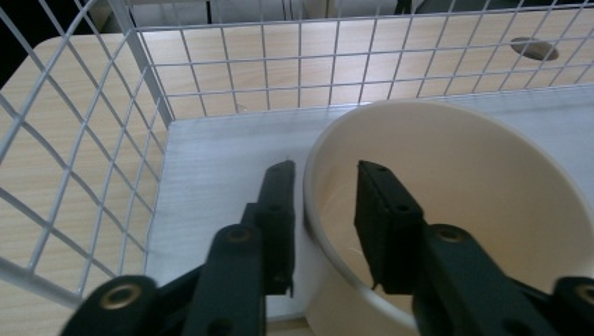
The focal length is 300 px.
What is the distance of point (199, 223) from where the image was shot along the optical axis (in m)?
0.184

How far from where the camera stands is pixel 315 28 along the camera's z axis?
0.357 metres

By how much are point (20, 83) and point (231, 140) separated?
0.765 ft

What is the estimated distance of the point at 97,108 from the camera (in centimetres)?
26.7

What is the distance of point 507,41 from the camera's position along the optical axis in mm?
342

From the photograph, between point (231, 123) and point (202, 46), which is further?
point (202, 46)

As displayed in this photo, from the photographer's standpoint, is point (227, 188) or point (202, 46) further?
point (202, 46)

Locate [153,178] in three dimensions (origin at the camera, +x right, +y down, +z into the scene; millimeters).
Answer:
(-105, 8, 222)

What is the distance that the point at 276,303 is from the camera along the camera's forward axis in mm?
156

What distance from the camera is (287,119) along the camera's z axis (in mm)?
242

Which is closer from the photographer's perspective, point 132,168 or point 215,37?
point 132,168

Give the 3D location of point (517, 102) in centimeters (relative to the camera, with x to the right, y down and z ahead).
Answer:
(18.9, -5.5, 25.6)

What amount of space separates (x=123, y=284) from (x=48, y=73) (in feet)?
0.321

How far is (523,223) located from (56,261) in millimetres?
248

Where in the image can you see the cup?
(449, 210)

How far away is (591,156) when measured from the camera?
0.217 metres

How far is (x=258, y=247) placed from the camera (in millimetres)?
65

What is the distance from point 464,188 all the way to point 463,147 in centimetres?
2.4
